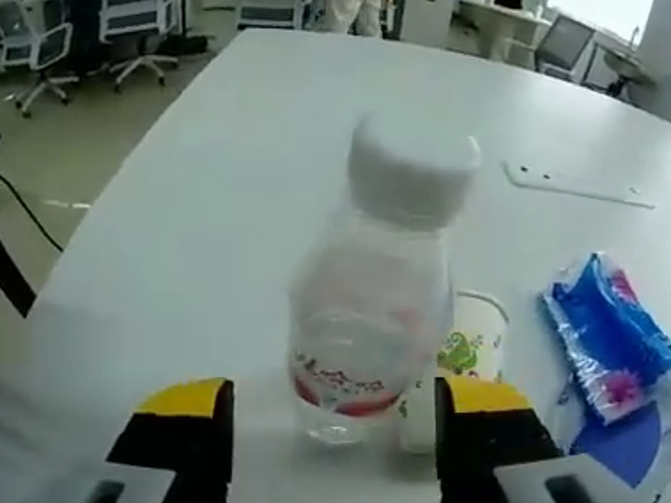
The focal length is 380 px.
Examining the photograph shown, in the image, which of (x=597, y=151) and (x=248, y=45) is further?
(x=248, y=45)

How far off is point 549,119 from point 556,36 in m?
2.089

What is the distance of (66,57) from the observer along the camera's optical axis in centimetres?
193.7

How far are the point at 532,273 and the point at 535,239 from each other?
0.052m

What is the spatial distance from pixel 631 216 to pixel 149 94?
2.668 meters

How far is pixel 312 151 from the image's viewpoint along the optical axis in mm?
401

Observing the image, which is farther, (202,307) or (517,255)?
(517,255)

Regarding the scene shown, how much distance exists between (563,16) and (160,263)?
9.289 feet

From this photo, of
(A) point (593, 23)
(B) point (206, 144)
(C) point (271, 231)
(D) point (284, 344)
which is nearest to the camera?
(D) point (284, 344)

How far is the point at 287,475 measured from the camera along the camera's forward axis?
176 mm

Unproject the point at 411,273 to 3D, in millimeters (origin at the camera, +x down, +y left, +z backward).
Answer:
(6, -20, -99)

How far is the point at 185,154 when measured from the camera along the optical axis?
37.3 centimetres

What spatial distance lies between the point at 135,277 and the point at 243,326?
9.6 centimetres

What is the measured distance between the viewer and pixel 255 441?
18.7 cm

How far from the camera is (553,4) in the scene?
10.049 ft

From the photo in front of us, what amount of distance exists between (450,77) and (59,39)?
2652 mm

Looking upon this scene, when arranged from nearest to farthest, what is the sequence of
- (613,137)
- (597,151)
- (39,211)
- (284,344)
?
(284,344) < (597,151) < (613,137) < (39,211)

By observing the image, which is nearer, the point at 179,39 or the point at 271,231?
the point at 271,231

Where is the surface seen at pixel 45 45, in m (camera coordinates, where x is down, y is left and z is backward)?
(-1.333, 1.983, -1.655)

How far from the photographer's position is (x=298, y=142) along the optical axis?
16.23 inches

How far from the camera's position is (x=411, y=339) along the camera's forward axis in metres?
0.107

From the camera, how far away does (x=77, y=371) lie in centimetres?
19.3

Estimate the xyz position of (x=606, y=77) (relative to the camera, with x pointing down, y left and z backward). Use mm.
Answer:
(-1390, -2276, -2250)
